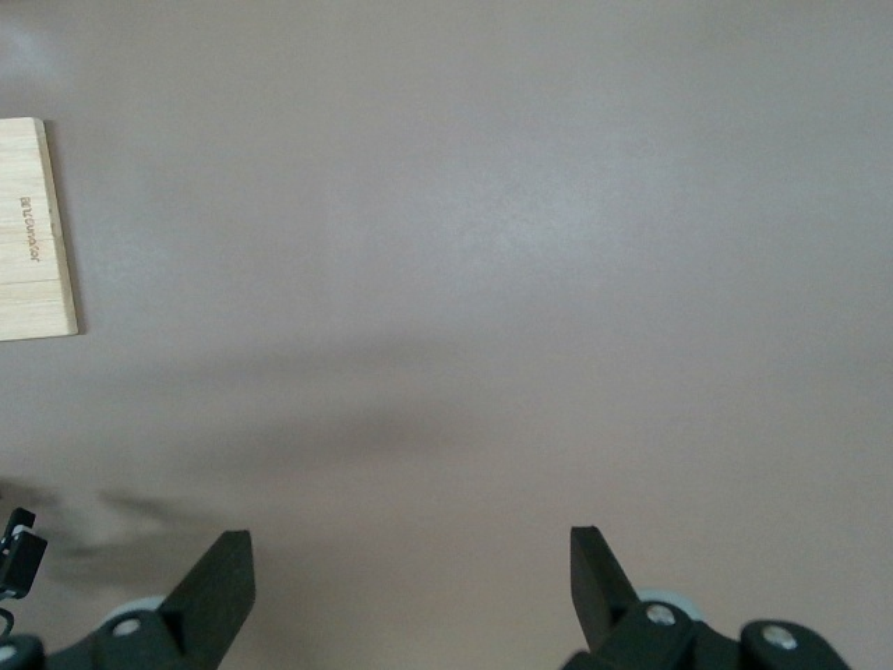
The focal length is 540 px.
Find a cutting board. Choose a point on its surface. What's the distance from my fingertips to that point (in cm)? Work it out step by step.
Where the fingertips would meet: at (414, 533), depth ≈ 16.4 cm
Cutting board: at (35, 231), depth ≈ 58.5 cm
Ahead = object depth - fingertip depth = 58.5 - 16.4 = 42.1 cm
Right of the fingertips ≈ -44.3 cm
Down from the fingertips ≈ -17.6 cm
Total distance = √(ahead² + right² + down²) = √(42.1² + (-44.3)² + (-17.6)²) = 63.6 cm
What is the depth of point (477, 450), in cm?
63.9
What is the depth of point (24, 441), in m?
0.632
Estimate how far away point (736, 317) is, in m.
0.620
